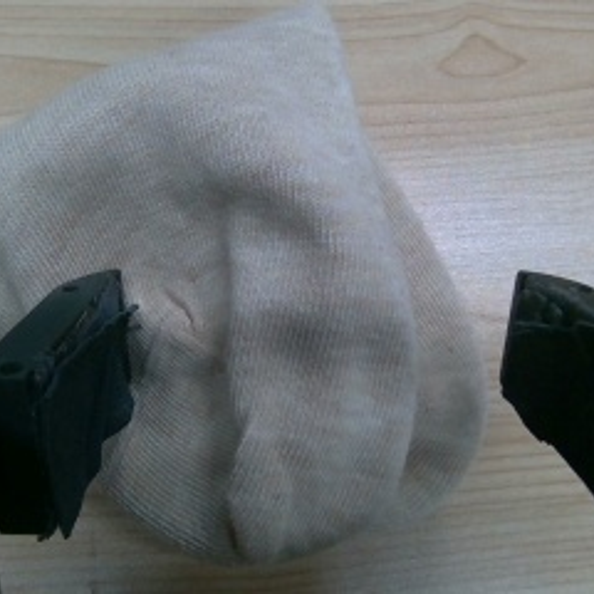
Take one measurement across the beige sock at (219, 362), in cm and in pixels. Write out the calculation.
True size ≈ 9.3 cm
Edges: (89, 81), (307, 550)
Size in pixels = √((307 - 89)² + (550 - 81)²) = 517 px
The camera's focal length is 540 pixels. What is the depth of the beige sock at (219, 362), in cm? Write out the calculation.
Distance from the camera = focal length × true size / size in pixels = 540 × 9.3 / 517 = 9.7 cm
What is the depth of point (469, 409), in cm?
11.3
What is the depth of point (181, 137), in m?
0.10
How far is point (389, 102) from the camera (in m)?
0.13
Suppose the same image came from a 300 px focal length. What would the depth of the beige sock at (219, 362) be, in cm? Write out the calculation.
Distance from the camera = focal length × true size / size in pixels = 300 × 9.3 / 517 = 5.4 cm
